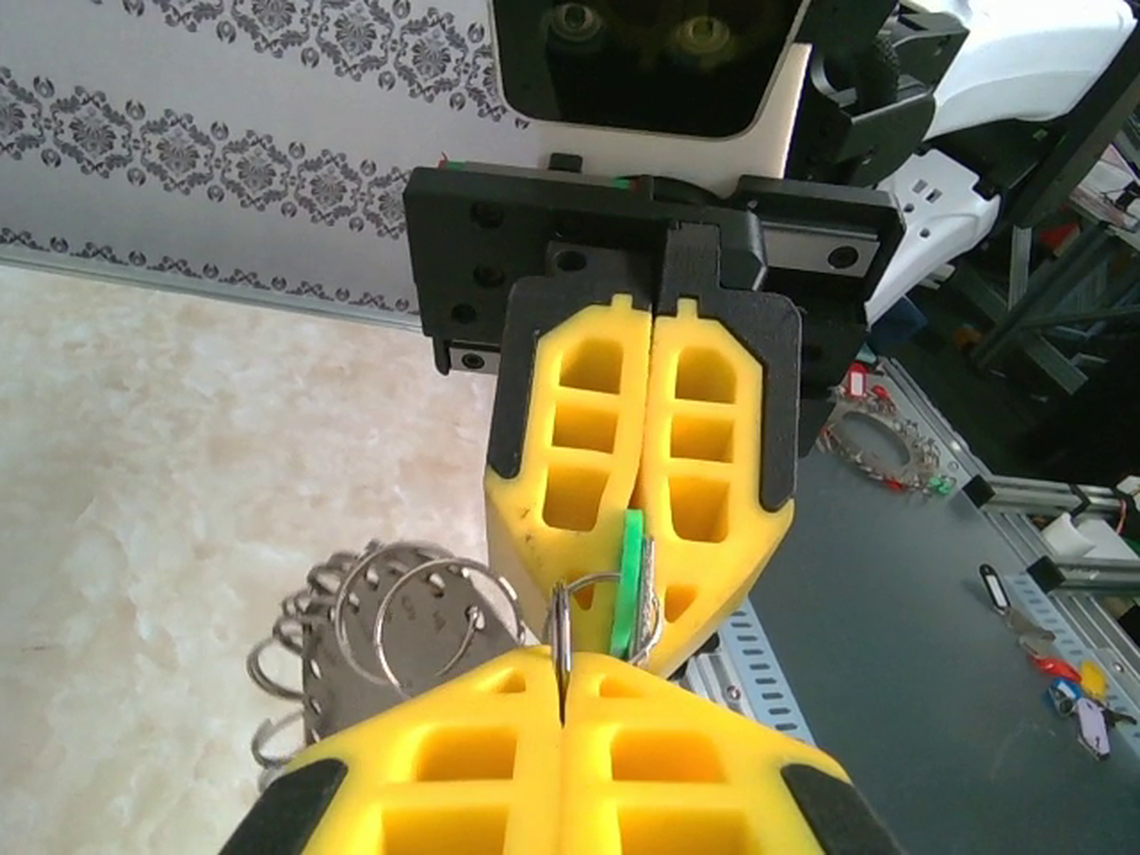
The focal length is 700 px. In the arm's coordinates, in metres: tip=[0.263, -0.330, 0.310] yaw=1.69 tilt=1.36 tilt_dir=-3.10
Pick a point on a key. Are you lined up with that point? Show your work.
Key: pixel (626, 585)
Going straight down, the gripper lands: below the picture
Error right in the picture ≈ 0.007 m
Error up in the picture ≈ 0.014 m
Picture right, in the arm's axes = (cos(yaw), sin(yaw)) = (cos(1.69), sin(1.69)) = (-0.119, 0.993)
Picture up, in the arm's axes = (-sin(yaw), cos(yaw)) = (-0.993, -0.119)
Move = error right * picture right + error up * picture up = 0.007 * (-0.119, 0.993) + 0.014 * (-0.993, -0.119) = (-0.015, 0.005) m
New position = tip + move = (0.263, -0.330) + (-0.015, 0.005) = (0.248, -0.325) m
Distance to move = sqrt((-0.015)^2 + 0.005^2) = 0.016 m
Lined up (within 0.02 m)? 0.016 < 0.02, so yes
